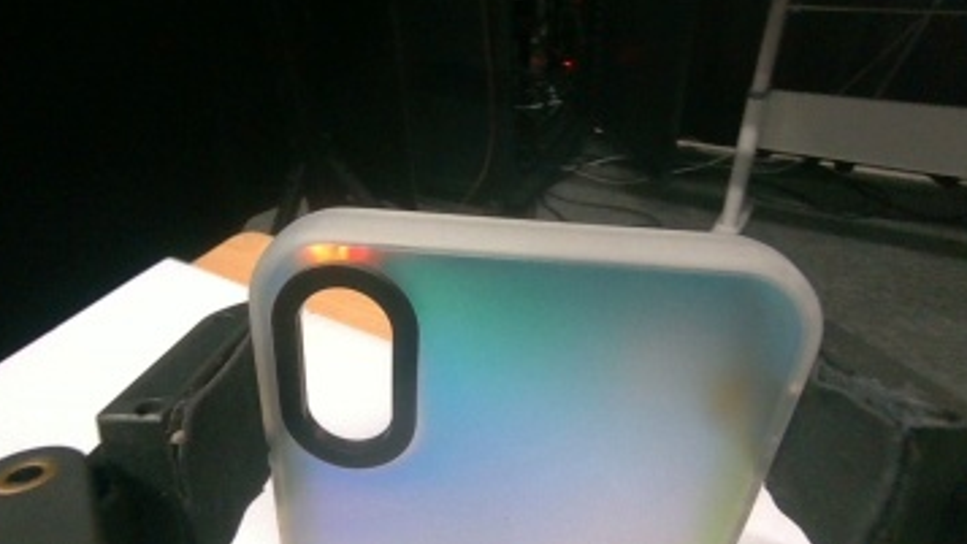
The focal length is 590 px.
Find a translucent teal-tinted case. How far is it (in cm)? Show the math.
Position in the image: (540, 502)
Opposite edges: (266, 419), (786, 419)
Apparent size = 786 - 266 = 520 px
Real size ≈ 6.8 cm
Depth = focal length · real size / apparent size = 590 · 6.8 / 520 = 7.7 cm
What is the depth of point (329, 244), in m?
0.068
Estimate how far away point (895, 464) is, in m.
0.065
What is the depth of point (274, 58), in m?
1.395
